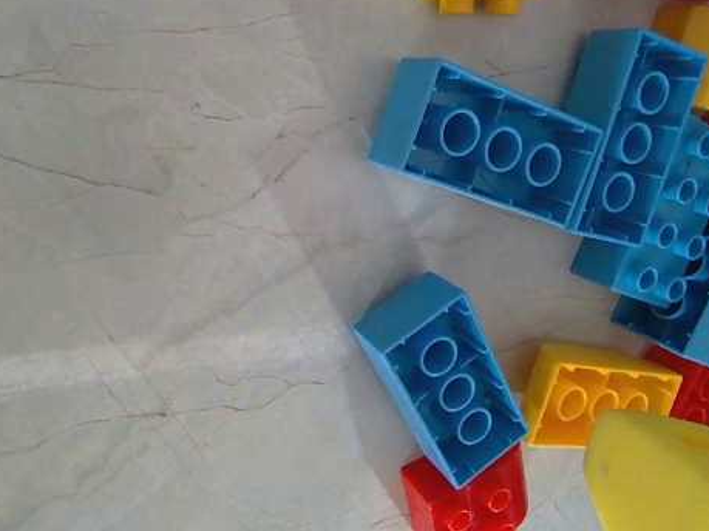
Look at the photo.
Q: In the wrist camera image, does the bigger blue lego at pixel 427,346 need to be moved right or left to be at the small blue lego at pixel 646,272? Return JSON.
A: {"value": "right"}
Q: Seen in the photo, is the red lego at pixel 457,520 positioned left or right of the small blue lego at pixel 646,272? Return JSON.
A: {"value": "left"}
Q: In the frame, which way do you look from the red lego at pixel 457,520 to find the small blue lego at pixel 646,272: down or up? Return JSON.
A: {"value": "up"}
